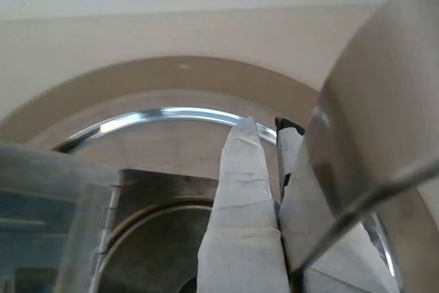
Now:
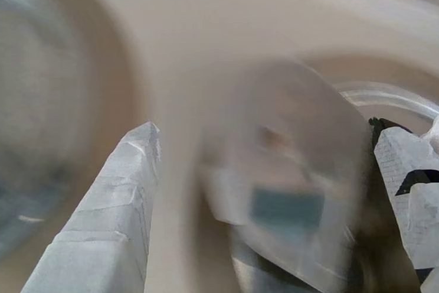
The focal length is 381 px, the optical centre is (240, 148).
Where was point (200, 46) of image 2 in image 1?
out of view
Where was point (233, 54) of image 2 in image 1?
out of view
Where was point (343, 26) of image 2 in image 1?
[77, 36]
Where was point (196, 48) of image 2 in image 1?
out of view
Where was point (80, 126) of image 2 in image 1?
out of view
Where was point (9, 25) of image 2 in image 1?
out of view
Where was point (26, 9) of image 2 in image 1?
out of view
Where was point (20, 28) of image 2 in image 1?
out of view
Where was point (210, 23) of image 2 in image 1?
out of view
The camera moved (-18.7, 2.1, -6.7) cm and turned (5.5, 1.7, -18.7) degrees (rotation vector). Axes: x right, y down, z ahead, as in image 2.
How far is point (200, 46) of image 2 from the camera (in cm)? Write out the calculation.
Match in image 1: out of view, so can't triangulate
Depth ≈ 29.4 cm
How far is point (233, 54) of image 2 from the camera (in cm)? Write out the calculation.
Match in image 1: out of view, so can't triangulate
Depth ≈ 29.8 cm
